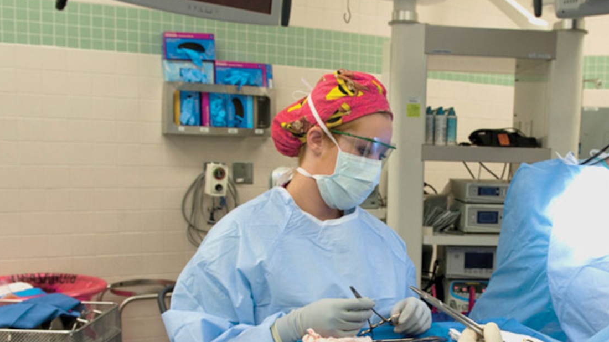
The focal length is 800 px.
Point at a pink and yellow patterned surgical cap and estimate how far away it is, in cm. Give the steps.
Position in the image: (330, 107)
Endpoints: (271, 136), (380, 83)
Apparent span = sqrt((380 - 271)^2 + (136 - 83)^2) = 121 px
Real span ≈ 22.2 cm
Distance from the camera = focal length * real span / apparent span = 800 * 22.2 / 121 = 146.8 cm
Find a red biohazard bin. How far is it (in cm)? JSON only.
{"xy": [36, 280], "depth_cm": 249.4}
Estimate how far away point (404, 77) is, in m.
1.953
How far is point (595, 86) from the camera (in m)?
3.396
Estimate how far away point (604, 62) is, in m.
3.426
